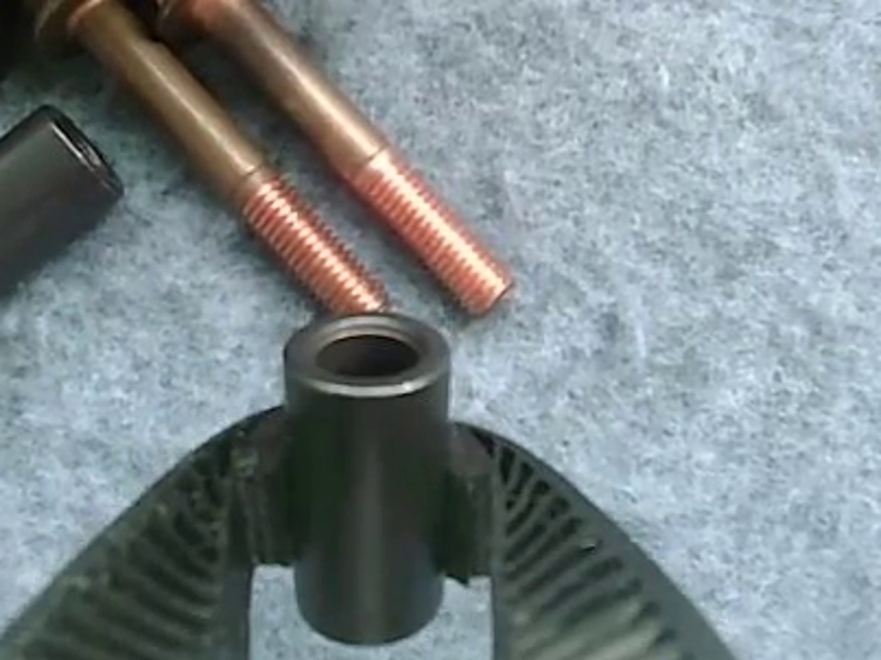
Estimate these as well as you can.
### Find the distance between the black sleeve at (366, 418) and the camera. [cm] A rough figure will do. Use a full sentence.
The distance between the lens and the black sleeve at (366, 418) is 11 cm.

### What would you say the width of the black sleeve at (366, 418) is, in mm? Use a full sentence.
A grasp on the black sleeve at (366, 418) requires a jaw opening of about 17 mm.

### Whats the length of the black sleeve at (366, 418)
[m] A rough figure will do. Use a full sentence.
Judging from the image, the black sleeve at (366, 418) is about 0.04 m long.

